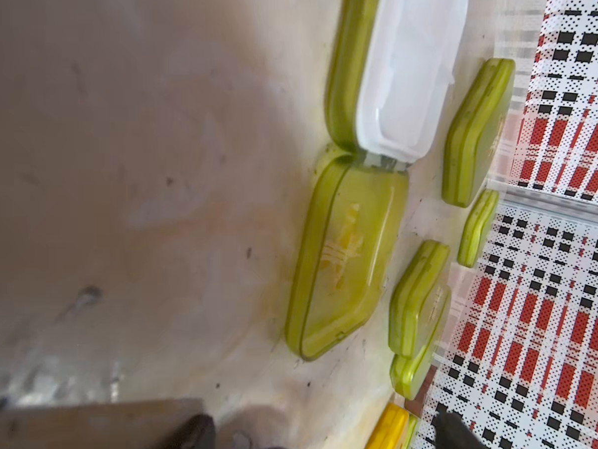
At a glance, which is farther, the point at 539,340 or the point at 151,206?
the point at 539,340

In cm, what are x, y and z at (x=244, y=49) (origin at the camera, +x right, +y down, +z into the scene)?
(-1.1, -3.5, 7.5)

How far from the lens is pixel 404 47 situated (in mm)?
100

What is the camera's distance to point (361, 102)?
0.311ft

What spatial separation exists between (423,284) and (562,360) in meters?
0.708

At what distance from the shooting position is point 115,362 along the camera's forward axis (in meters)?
0.070

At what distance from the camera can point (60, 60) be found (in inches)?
2.00

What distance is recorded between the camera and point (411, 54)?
10.4cm

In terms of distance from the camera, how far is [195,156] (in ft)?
0.237

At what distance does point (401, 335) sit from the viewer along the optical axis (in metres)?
0.233

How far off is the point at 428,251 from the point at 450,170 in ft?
0.185

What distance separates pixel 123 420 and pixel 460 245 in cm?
41.9

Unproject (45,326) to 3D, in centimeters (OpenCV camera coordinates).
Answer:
(-4.2, 1.6, 5.8)

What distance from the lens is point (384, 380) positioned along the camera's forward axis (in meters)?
0.278

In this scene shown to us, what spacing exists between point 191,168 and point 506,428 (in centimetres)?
86.3

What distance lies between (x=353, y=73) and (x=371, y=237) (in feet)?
0.236

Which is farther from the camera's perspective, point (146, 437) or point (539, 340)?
point (539, 340)

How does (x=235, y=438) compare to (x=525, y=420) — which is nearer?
(x=235, y=438)

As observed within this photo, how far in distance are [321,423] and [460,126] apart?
0.192 m

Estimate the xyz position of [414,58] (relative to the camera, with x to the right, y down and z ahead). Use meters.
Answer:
(0.037, -0.049, 0.106)

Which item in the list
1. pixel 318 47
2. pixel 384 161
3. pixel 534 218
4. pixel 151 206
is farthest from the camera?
pixel 534 218

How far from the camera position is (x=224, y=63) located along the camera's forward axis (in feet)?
0.236

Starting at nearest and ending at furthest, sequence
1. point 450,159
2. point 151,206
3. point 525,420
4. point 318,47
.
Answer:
1. point 151,206
2. point 318,47
3. point 450,159
4. point 525,420
